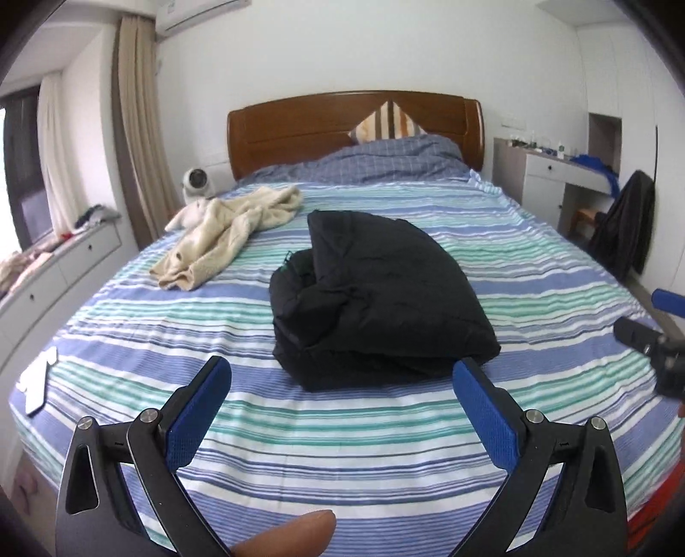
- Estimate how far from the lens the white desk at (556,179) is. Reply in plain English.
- Maybe 1.23 m.
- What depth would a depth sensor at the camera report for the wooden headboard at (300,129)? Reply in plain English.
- I'd estimate 1.47 m.
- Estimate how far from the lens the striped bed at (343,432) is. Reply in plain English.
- It's about 0.23 m away.
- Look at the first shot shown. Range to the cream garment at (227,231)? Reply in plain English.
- About 0.71 m from the camera.
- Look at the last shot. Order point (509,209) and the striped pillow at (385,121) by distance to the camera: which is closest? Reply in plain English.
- That's point (509,209).
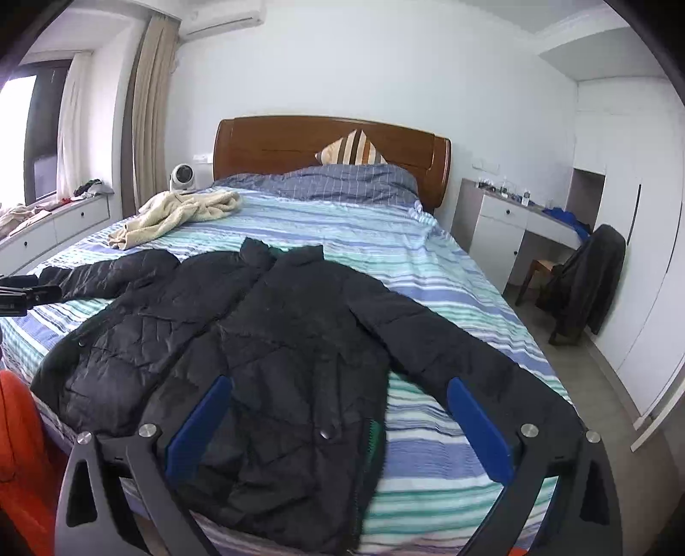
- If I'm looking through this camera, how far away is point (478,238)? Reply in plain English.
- It's roughly 1.61 m from the lens.
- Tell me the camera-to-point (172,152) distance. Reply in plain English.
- Close to 1.75 m.
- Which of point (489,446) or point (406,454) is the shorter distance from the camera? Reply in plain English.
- It's point (489,446).
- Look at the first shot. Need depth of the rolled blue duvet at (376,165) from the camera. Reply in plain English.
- About 1.31 m.
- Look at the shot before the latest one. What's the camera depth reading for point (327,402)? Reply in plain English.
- Estimated at 0.27 m.
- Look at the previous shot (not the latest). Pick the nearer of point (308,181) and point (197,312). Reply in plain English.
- Point (197,312) is nearer.
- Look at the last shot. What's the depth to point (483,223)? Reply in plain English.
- 1.56 m from the camera.
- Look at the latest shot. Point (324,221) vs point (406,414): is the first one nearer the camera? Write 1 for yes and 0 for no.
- 0
